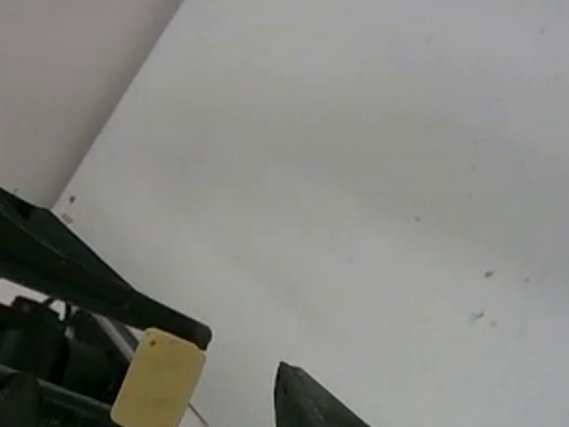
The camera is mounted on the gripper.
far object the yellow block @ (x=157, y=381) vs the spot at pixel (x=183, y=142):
The spot at pixel (x=183, y=142).
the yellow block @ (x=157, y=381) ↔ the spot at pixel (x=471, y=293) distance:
34.4 cm.
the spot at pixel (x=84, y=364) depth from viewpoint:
59.4 cm.
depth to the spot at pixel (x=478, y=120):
52.4 cm.
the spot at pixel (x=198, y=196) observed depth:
68.6 cm.
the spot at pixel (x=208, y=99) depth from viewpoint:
74.3 cm.
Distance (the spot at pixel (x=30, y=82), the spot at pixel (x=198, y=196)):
27.5 cm.
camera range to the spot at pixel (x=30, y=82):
81.4 cm.
